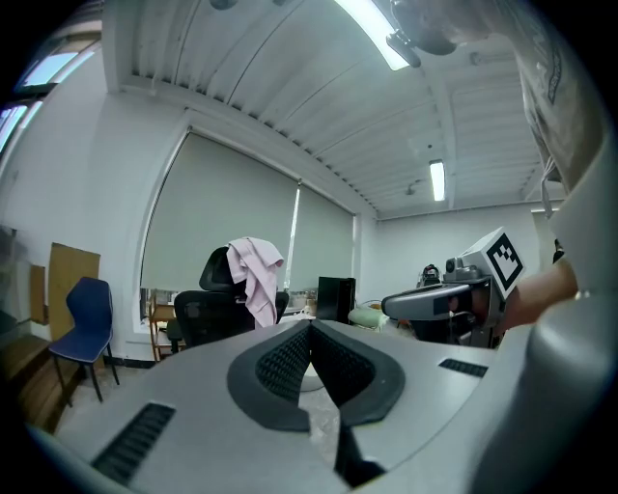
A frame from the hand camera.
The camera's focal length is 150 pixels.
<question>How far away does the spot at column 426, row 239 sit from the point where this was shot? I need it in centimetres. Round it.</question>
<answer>302 cm from the camera.</answer>
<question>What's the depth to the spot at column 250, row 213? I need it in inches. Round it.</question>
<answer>71 in or so.</answer>
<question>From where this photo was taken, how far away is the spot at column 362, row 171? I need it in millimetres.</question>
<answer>Close to 2458 mm.</answer>
